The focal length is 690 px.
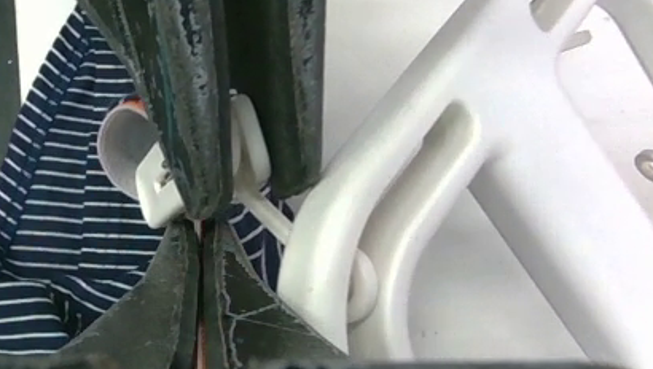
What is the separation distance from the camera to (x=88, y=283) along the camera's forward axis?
10.29 inches

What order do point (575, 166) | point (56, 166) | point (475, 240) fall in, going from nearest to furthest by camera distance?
point (575, 166) < point (56, 166) < point (475, 240)

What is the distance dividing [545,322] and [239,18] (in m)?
0.239

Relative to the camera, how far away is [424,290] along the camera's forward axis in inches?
11.55

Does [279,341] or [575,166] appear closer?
[279,341]

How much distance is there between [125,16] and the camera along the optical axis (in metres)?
0.111

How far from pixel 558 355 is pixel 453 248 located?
0.058 m

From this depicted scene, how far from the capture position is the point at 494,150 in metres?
0.121

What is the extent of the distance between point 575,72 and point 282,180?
25.7 cm

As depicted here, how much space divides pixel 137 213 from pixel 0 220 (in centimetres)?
5.8

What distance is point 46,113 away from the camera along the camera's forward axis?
0.912 feet

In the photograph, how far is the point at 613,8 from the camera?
15.1cm

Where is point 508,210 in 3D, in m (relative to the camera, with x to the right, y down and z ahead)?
(0.031, 0.004, 0.127)

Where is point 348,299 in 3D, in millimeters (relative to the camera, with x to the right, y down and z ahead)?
(3, 17, 103)

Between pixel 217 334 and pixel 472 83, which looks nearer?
pixel 217 334

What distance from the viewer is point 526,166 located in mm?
125

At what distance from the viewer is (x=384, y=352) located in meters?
0.103

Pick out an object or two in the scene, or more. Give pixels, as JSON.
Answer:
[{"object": "white clip", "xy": [129, 150]}]
